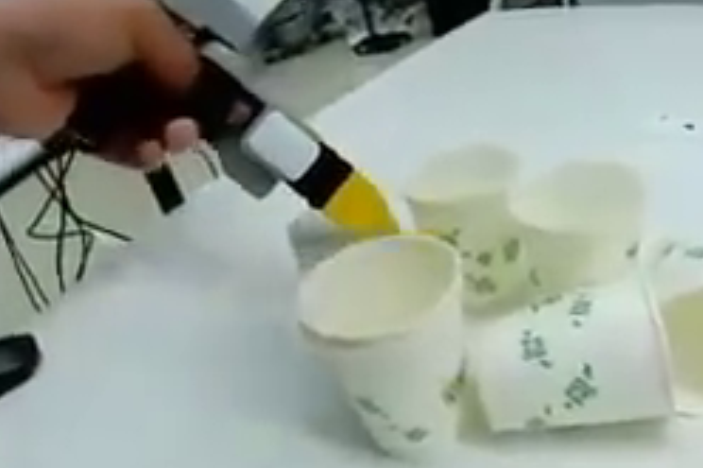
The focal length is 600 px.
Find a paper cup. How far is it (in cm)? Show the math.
Pixel: (384, 302)
Edges: (377, 240), (385, 449)
Apparent size = sqrt((385 - 377)**2 + (449 - 240)**2) = 209 px
Actual size ~ 10.1 cm
Distance from the camera = focal length * actual size / apparent size = 600 * 10.1 / 209 = 29.0 cm
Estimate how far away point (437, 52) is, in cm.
94.4
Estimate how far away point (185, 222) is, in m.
0.635
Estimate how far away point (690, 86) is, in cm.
55.4
